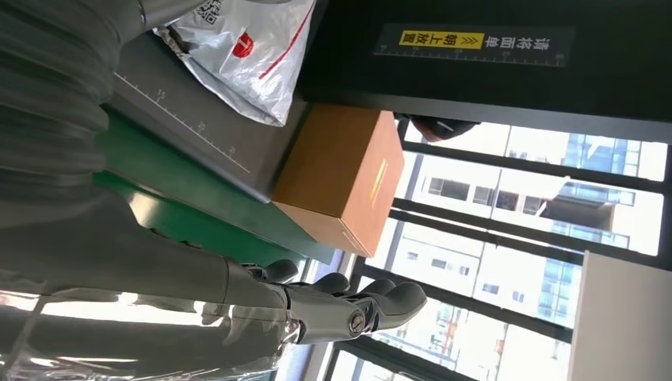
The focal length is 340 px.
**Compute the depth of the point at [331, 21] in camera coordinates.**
46.2 centimeters

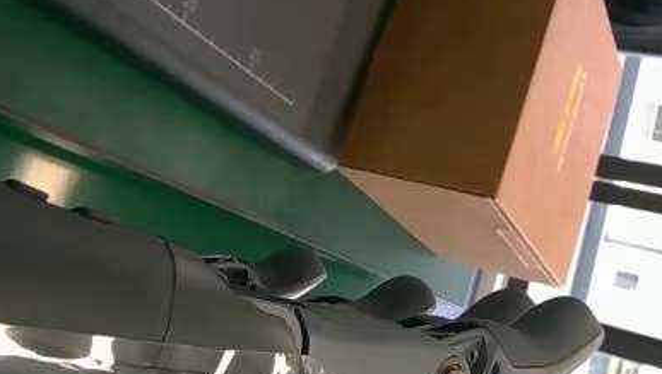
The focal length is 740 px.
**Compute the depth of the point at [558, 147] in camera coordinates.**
52.0 centimeters

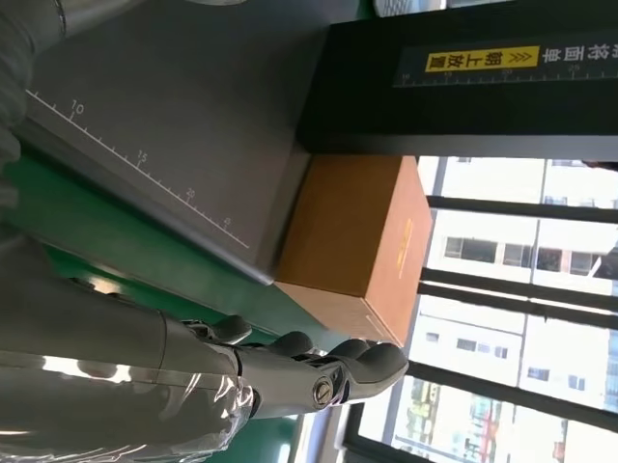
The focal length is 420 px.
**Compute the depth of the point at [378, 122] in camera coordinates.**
40.3 centimeters

